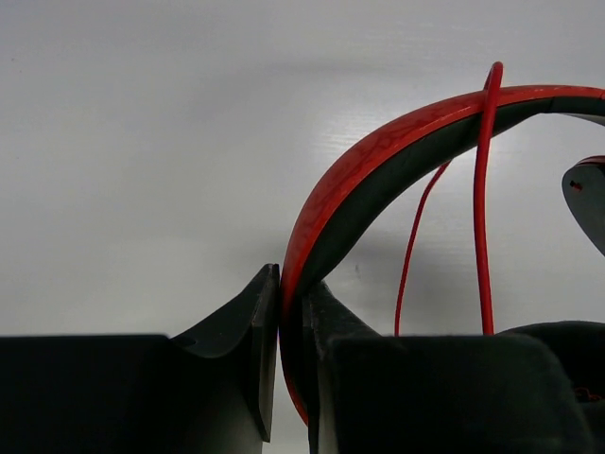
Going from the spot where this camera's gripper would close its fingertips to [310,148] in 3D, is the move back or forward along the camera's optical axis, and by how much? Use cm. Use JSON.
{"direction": "forward", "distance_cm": 14.3}

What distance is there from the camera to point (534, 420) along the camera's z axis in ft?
0.099

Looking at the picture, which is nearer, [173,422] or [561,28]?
[173,422]

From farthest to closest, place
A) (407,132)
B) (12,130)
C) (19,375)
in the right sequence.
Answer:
(12,130)
(407,132)
(19,375)

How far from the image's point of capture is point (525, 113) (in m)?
0.107

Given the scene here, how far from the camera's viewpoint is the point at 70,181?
28.7 centimetres

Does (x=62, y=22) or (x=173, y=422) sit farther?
(x=62, y=22)

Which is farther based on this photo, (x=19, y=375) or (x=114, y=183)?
(x=114, y=183)

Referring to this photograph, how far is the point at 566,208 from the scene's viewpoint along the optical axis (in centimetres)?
29.8

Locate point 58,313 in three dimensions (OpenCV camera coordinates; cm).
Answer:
(-19.3, 6.3, 28.5)

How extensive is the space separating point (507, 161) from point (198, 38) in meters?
0.266

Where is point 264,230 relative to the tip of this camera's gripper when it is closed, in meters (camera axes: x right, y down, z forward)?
(-0.026, -0.018, 0.141)

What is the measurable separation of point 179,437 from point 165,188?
0.277m

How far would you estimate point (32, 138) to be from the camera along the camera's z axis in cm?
28.7

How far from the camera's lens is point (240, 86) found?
0.292 metres

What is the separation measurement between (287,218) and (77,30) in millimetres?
223

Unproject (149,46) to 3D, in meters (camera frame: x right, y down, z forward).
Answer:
(-0.123, -0.147, 0.290)

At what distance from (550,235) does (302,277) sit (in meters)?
0.273

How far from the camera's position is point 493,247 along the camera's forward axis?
29.6 centimetres

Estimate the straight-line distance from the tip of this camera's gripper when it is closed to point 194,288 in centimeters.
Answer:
16.3

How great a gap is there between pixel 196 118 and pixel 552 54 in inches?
11.58

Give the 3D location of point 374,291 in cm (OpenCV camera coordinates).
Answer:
(5.5, 4.7, 29.3)

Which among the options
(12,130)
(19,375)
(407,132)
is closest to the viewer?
(19,375)

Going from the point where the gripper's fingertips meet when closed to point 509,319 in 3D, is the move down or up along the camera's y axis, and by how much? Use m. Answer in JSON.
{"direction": "down", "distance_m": 0.054}

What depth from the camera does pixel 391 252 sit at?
0.294 metres

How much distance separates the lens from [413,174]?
0.357 feet

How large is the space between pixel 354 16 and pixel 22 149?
0.283m
